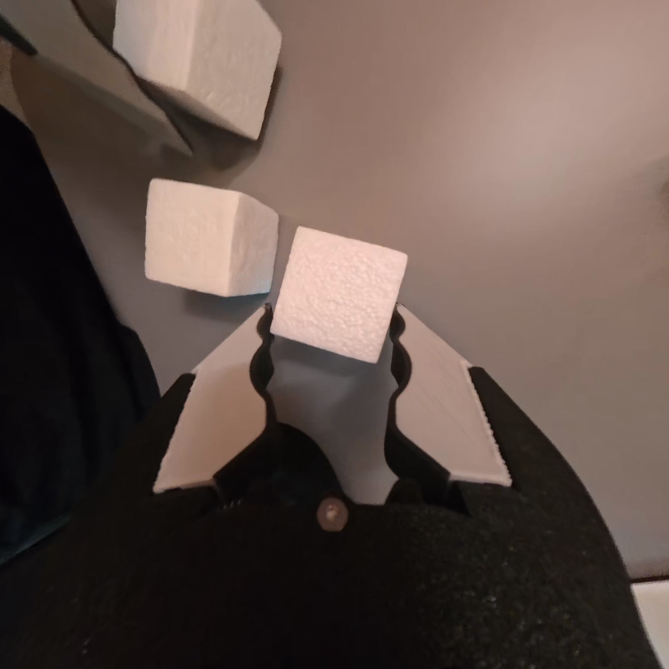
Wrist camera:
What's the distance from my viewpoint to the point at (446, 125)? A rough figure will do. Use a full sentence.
Measured from the camera, the point at (446, 125) is 14 centimeters away.
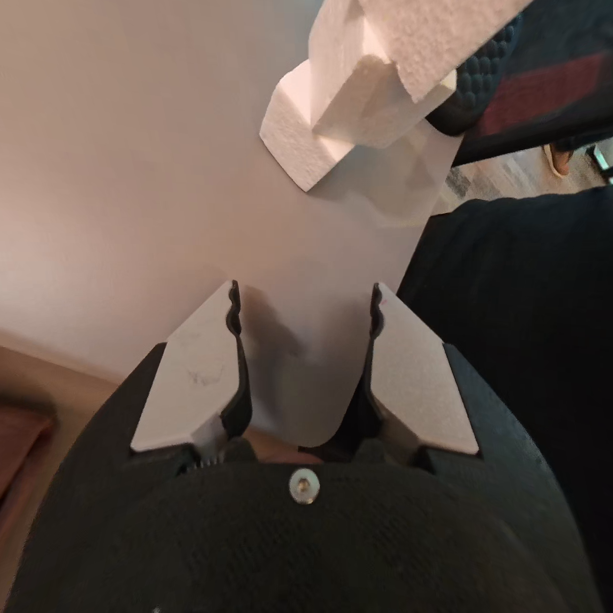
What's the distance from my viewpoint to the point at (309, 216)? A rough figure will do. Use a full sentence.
Measured from the camera, the point at (309, 216) is 19 centimeters away.
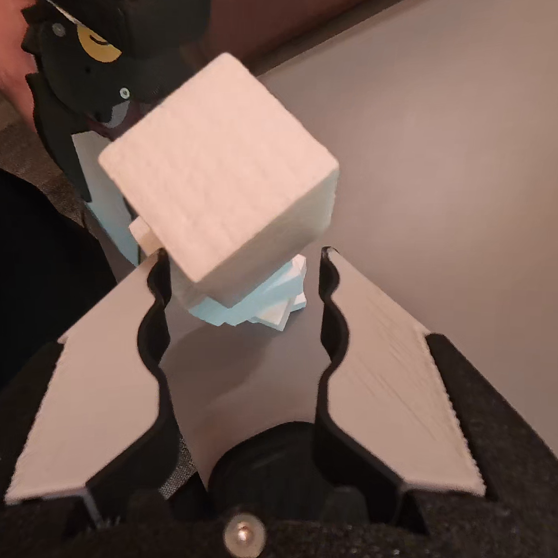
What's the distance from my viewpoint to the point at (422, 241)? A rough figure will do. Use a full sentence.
Measured from the camera, the point at (422, 241) is 35 centimeters away.
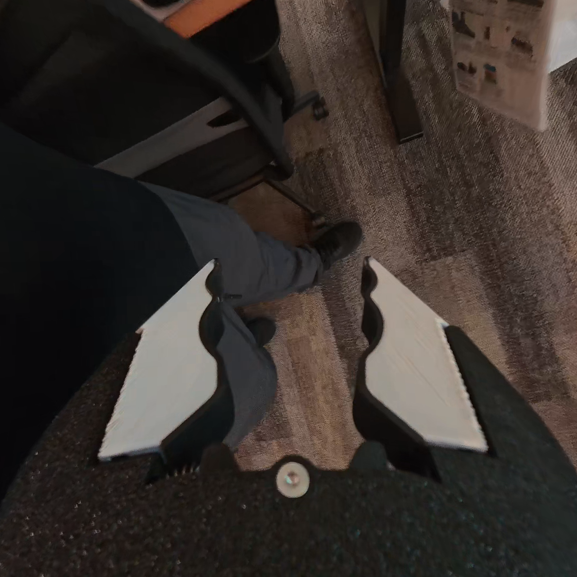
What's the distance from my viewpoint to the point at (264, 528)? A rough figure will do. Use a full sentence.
Measured from the camera, the point at (264, 528) is 5 centimeters away.
